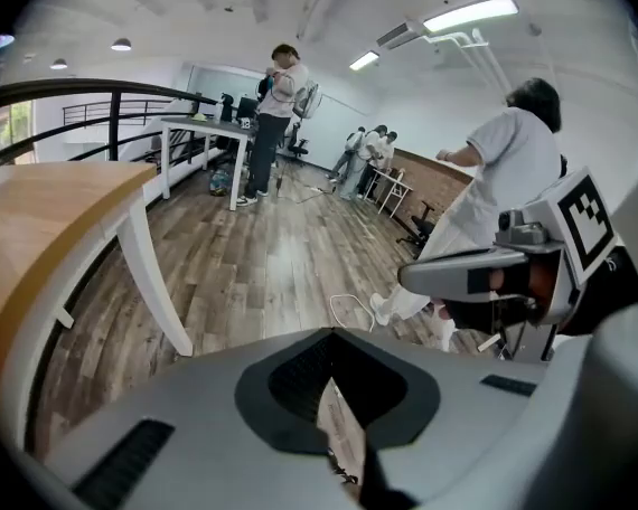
In this image, the depth of pixel x=332, y=178 is roughly fourteen feet.
In this image, the depth of pixel x=225, y=153 is roughly nine feet.
In this image, the depth of pixel x=419, y=198 is roughly nine feet.
In this image, the depth of pixel x=381, y=247 is roughly seven feet.
In this image, the depth of pixel x=193, y=274 is roughly three feet.
In this image, the depth of pixel x=217, y=172 is roughly five feet.
The distance between the lens and pixel x=430, y=137 is eight feet.
